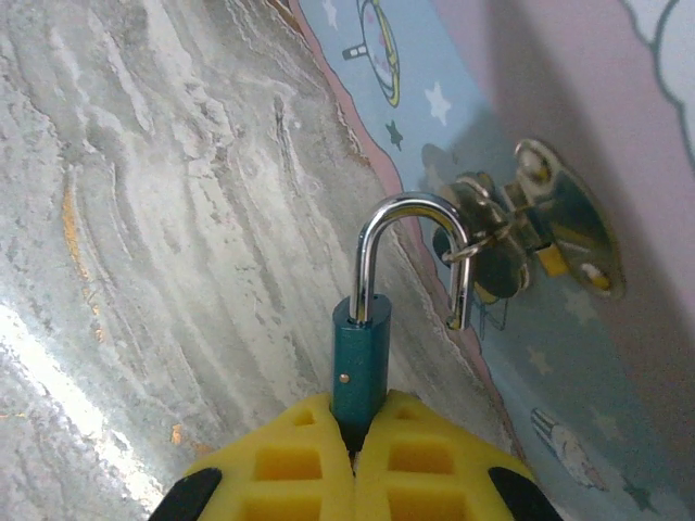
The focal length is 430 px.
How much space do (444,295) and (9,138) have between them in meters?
0.112

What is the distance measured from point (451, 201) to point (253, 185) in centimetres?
5.3

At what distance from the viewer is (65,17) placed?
0.103 meters

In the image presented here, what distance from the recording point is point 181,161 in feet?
0.345

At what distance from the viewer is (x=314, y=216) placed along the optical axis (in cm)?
11.0

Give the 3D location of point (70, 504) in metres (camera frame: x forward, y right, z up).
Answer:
(0.097, -0.065, -0.056)

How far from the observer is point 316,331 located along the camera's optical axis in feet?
0.357

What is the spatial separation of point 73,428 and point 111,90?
0.081 metres

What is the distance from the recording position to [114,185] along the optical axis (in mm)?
102

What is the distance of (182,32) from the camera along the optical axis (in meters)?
0.107

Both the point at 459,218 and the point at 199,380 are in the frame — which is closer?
the point at 459,218

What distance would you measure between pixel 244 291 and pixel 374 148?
4.8 cm

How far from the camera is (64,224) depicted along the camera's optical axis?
0.328 ft

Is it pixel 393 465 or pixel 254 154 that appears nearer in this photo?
pixel 393 465

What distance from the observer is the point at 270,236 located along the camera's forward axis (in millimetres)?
108

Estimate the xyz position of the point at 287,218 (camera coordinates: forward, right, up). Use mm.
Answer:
(109, -16, 11)

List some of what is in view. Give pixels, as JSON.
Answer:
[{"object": "small ring", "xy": [466, 251]}]
